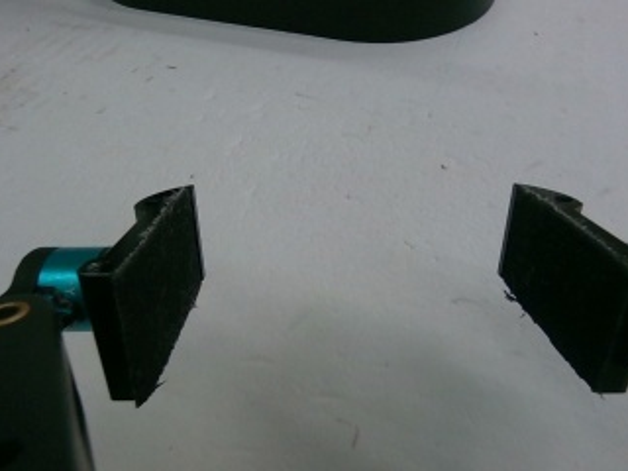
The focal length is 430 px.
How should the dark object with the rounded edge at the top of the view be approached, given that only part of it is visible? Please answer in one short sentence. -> Move the camera to bring the whole object into view before attempting to grasp it.
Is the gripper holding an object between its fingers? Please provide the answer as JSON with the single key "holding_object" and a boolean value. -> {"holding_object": false}
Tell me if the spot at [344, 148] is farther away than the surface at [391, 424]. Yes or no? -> yes
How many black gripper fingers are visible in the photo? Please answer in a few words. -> Two gripper fingers.
